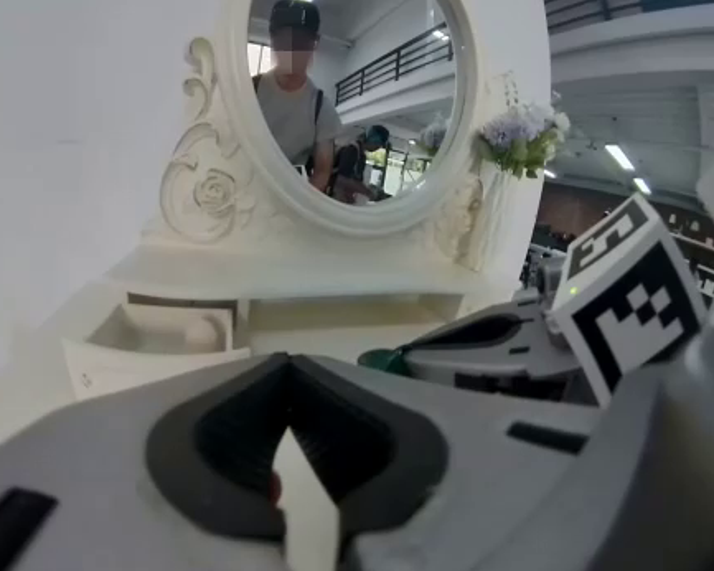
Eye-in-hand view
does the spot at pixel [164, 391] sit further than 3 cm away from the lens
yep

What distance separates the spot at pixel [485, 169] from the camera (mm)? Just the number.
503

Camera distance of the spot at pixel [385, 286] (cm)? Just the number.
37

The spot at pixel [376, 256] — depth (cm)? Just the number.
49

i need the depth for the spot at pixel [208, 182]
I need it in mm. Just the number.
282

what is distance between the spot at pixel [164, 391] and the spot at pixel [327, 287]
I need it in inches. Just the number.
11

